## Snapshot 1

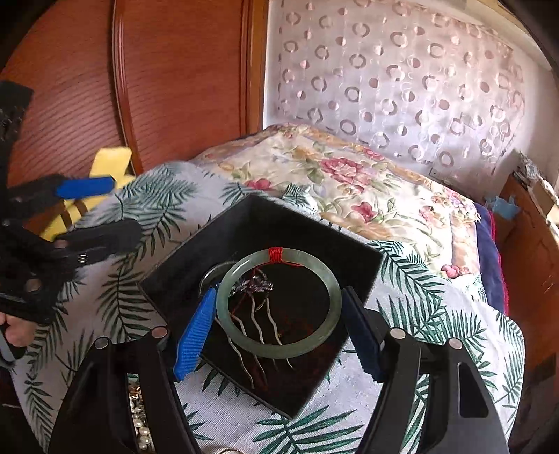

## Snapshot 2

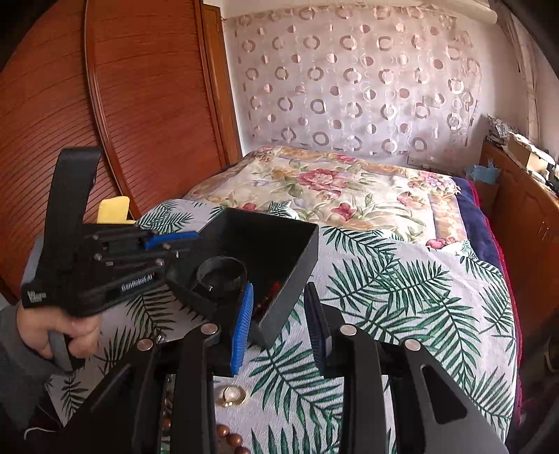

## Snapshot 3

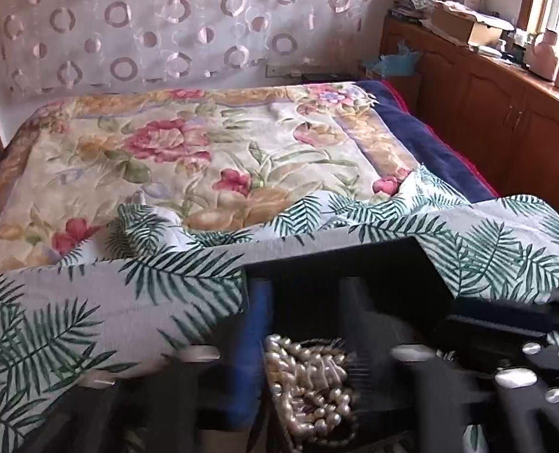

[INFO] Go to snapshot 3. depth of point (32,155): 80 cm.
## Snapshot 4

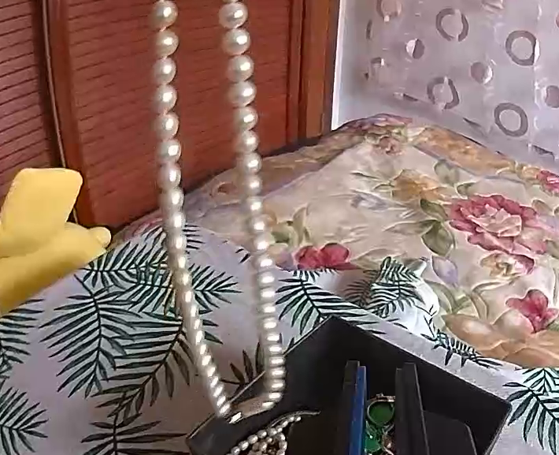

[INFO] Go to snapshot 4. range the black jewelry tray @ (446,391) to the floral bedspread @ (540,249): 84 cm.
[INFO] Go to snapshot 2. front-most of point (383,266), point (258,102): Point (383,266).
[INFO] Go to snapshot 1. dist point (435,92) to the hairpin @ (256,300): 193 cm.
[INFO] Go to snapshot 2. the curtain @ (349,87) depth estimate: 145 cm.
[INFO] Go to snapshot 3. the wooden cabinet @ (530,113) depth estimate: 108 cm.
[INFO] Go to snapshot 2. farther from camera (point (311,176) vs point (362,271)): Point (311,176).
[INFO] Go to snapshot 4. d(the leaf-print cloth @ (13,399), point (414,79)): 212 cm.
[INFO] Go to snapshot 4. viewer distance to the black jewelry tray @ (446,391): 25 cm.
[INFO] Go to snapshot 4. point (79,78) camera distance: 87 cm.
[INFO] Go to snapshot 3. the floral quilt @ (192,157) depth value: 91 cm.
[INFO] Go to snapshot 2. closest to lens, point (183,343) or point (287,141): Point (183,343).
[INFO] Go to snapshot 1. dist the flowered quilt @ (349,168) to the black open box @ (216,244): 95 cm.
